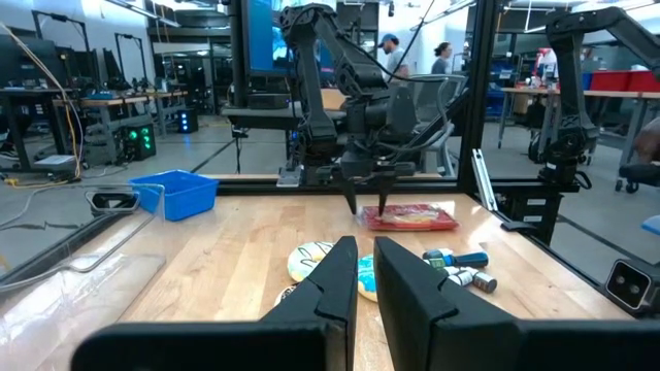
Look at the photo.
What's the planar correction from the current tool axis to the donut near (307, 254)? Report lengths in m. Left 0.046 m and down 0.186 m.
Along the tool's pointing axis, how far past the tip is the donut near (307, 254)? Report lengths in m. 0.305 m.
